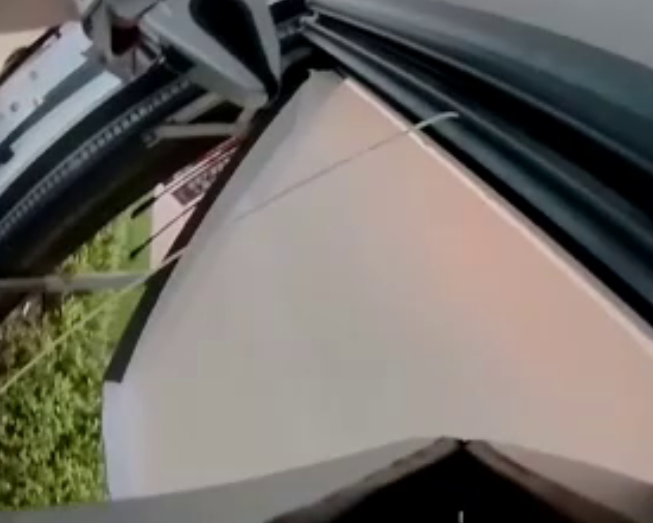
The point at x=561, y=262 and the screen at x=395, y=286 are 0.146 metres apart.
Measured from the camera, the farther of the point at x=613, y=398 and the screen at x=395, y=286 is the screen at x=395, y=286.
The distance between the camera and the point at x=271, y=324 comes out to 0.427 metres.
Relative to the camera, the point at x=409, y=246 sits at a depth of 0.319 metres.
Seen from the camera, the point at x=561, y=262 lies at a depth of 0.211 metres.
